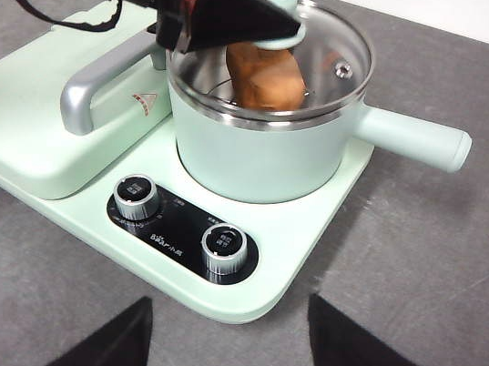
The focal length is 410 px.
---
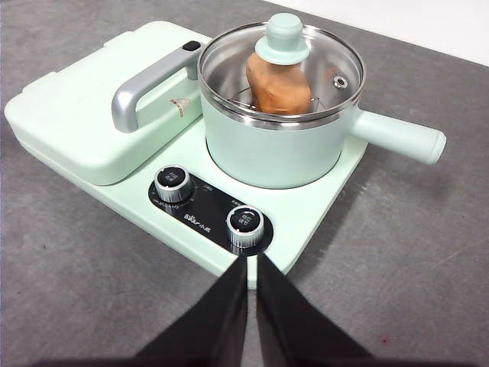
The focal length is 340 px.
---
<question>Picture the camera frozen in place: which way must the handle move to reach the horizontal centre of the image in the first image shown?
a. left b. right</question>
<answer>a</answer>
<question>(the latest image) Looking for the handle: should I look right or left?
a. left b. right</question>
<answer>b</answer>
